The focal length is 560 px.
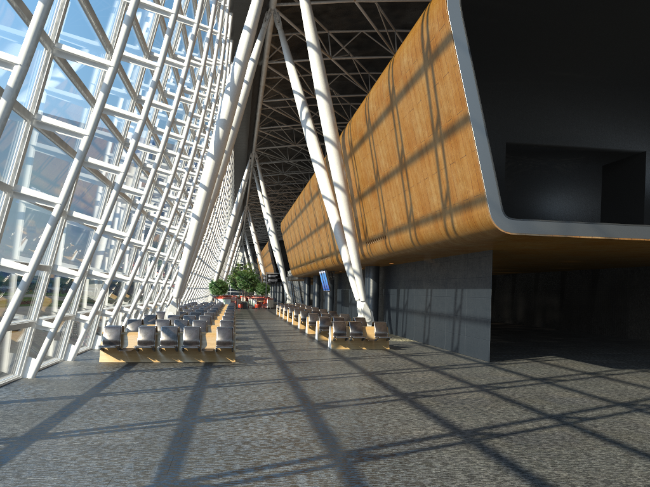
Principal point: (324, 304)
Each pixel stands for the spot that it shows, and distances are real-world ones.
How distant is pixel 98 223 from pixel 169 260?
53.2 ft

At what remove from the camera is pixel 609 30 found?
45.4 ft

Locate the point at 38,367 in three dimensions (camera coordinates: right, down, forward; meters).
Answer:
(-5.63, 1.24, 10.99)

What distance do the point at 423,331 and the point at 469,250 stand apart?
5625mm

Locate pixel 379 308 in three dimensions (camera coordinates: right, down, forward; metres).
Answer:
(2.61, 0.20, 26.64)

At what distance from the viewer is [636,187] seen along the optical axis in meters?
18.6

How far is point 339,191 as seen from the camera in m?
21.2

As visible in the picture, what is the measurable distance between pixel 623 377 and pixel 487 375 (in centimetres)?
312

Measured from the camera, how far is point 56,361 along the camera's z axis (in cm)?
1332

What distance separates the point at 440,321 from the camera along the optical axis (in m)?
18.8

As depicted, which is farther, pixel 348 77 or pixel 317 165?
pixel 348 77

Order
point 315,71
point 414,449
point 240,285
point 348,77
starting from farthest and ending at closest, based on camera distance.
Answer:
point 240,285, point 348,77, point 315,71, point 414,449

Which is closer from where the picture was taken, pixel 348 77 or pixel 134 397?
pixel 134 397

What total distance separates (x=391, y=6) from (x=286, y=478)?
31485mm

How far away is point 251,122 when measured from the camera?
1638 inches

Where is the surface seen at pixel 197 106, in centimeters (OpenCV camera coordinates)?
(-546, -850, 2401)

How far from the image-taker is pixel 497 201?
36.6 ft

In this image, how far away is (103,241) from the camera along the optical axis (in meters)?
14.6

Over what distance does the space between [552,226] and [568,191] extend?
10.0 m

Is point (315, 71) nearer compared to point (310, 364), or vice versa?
point (310, 364)

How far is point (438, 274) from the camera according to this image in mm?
18959

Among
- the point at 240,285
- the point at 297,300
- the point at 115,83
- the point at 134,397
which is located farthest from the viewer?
the point at 297,300

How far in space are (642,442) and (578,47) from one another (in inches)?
467
